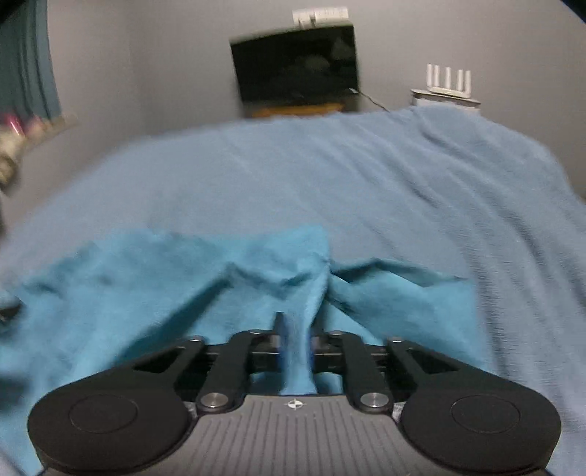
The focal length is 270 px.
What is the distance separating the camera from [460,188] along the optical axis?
32.8cm

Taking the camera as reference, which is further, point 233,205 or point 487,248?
point 233,205

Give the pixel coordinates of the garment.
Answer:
[147, 293]

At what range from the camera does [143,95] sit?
1.91 metres

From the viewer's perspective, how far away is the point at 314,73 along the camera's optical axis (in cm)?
143.8

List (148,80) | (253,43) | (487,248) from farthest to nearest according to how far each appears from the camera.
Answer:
(148,80) → (253,43) → (487,248)

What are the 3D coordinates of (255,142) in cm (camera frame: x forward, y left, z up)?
(61.1, 10.2, 26.8)

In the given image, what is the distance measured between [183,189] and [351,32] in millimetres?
1508

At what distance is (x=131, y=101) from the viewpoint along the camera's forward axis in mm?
1909

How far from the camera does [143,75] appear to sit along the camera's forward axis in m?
1.78

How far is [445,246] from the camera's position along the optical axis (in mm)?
256

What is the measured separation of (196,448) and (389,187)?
0.37 metres

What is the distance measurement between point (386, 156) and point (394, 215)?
0.19 metres

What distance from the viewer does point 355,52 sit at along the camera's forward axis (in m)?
1.30

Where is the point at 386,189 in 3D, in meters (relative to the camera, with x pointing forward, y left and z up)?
(0.351, -0.120, 0.089)

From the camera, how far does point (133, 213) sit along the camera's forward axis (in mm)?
445

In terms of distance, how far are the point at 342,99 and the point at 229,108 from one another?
88.5cm
